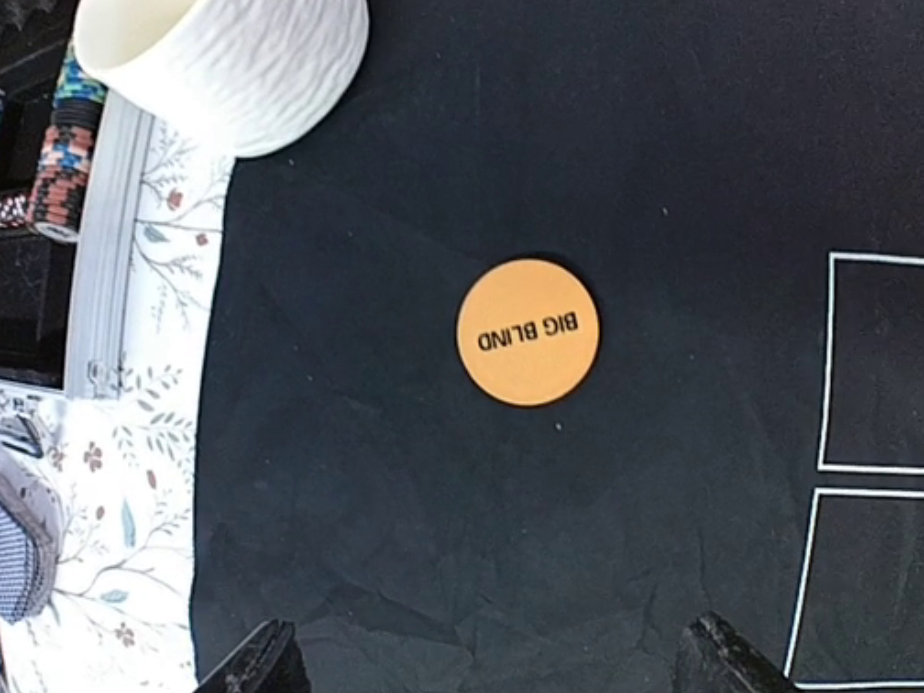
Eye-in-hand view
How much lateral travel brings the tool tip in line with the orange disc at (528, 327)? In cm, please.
I'd say 1.5 centimetres right.
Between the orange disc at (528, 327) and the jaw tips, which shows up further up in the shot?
In the shot, the orange disc at (528, 327) appears further up.
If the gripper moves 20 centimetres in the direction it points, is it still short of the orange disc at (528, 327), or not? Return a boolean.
False
